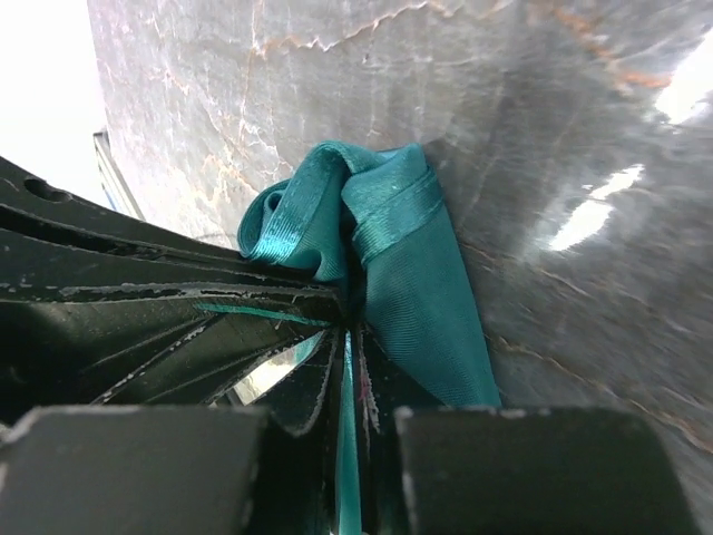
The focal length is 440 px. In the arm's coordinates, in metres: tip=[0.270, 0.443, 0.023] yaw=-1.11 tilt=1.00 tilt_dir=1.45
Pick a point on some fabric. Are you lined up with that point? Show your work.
Fabric: pixel (360, 217)
Spot straight below the gripper: (348, 329)
Offset right in the picture ≈ 0.020 m
Offset up in the picture ≈ 0.046 m
Picture right, in the arm's axes = (cos(yaw), sin(yaw)) = (cos(-1.11), sin(-1.11)) = (0.445, -0.896)
Picture up, in the arm's axes = (-sin(yaw), cos(yaw)) = (0.896, 0.445)
Move = offset right × picture right + offset up × picture up = 0.020 × (0.445, -0.896) + 0.046 × (0.896, 0.445) = (0.050, 0.003) m
New position = tip + move = (0.270, 0.443) + (0.050, 0.003) = (0.320, 0.446) m
Length of the move = √(0.050² + 0.003²) = 0.050 m
Lined up (within 0.02 m)? 0.050 ≥ 0.02, so no
